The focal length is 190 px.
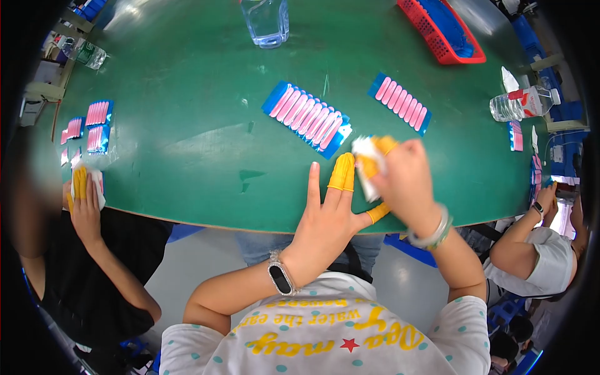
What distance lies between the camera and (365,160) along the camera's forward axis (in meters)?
0.248

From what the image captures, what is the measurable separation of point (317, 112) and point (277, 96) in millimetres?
65

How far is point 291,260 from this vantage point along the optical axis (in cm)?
22.6

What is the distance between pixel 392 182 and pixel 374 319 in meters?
0.179

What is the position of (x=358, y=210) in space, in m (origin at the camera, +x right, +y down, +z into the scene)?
(0.079, 0.041, 0.269)

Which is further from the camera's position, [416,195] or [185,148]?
[185,148]

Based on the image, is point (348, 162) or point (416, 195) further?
point (348, 162)

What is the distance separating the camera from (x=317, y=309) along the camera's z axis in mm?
226

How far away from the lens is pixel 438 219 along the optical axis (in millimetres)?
208

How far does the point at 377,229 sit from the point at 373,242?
21.5 centimetres

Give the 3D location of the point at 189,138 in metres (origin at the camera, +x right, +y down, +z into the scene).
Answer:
(-0.180, -0.069, 0.260)

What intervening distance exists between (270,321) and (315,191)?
0.606 ft

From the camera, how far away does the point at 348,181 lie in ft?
0.816

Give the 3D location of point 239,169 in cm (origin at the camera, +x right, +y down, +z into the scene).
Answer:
(-9.1, -1.9, 26.5)

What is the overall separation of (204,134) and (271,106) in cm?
11.2

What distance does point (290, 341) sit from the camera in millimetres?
168

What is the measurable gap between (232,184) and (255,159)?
0.051 metres

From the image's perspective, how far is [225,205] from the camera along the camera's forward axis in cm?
26.9

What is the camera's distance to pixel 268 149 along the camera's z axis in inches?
10.41

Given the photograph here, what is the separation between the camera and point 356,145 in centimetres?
25.9
